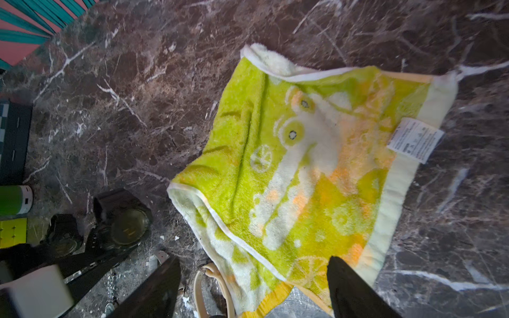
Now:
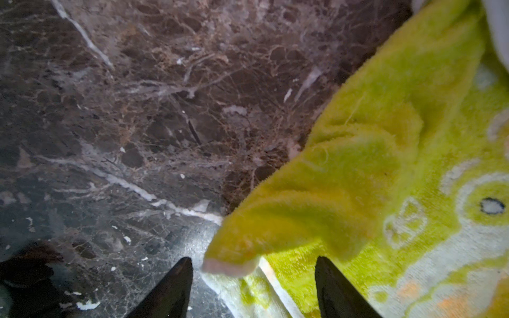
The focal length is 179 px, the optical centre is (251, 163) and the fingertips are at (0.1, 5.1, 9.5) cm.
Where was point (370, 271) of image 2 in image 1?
[249, 187]
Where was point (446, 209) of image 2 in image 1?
[277, 144]
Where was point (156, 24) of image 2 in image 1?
[159, 106]
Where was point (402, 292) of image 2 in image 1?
[269, 197]
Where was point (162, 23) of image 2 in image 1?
[161, 105]
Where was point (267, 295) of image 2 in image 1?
[206, 214]
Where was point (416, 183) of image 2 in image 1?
[265, 136]
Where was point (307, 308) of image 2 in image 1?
[227, 220]
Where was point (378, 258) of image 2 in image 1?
[250, 178]
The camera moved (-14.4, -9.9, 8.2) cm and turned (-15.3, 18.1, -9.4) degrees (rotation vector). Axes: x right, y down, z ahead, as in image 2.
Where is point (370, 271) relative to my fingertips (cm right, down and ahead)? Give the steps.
Match in image 1: (249, 187)
Lens distortion: small
Without the rotation = (249, 187) rotated by (15.3, -18.1, 9.4) degrees = (190, 133)
Shift in x = 190 - 370 = -180 px
Pixels from centre = 190 - 251 = -61 px
Depth = (focal length × move right - pixels from centre × move ahead) / shift = (179 × (-14.4) - (-61) × 8.2) / (-180) = (-2577.6 - (-500.2)) / (-180) = -2077.4 / (-180) = 11.5 cm
Right of the camera ≈ 7.6 cm
Down from the camera ≈ 6.5 cm
Offset = (right, down, depth) - fingertips = (7.6, 6.5, 11.5) - (0.1, 5.1, 9.5) = (7.5, 1.4, 2.0) cm
Between the fingers? no
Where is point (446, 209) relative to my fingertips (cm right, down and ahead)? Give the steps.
Match in image 1: (277, 144)
Lens distortion: small
Without the rotation = (277, 144) rotated by (15.3, -18.1, 9.4) degrees = (227, 93)
Shift in x = 227 - 446 = -219 px
Pixels from centre = 227 - 251 = -24 px
Depth = (focal length × move right - pixels from centre × move ahead) / shift = (179 × (-14.4) - (-24) × 8.2) / (-219) = (-2577.6 - (-196.8)) / (-219) = -2380.8 / (-219) = 10.9 cm
Right of the camera ≈ 11.9 cm
Down from the camera ≈ 2.6 cm
Offset = (right, down, depth) - fingertips = (11.9, 2.6, 10.9) - (0.1, 5.1, 9.5) = (11.8, -2.5, 1.4) cm
Between the fingers? no
